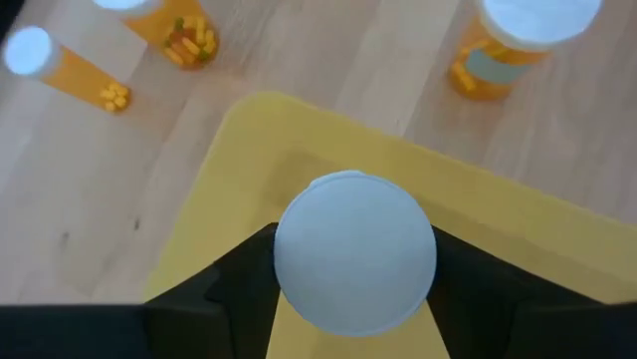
Question: Which direction, right or left, would a robot push the white cap at (354, 242) to get it to the small bottle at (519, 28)?
Answer: right

Question: I need the small bottle at the round cap at (32, 50). Do I move it left or right in the picture?
Answer: left

Question: Against the round cap at (32, 50), is the white cap at (354, 242) down or up in the picture?
Answer: down

Question: Relative to the round cap at (32, 50), is the white cap at (354, 242) closer to or farther from the camera?
Answer: closer

Question: Would a 7 centimetres gap between the fingers be wide enough for the white cap at (354, 242)?
Answer: Yes.

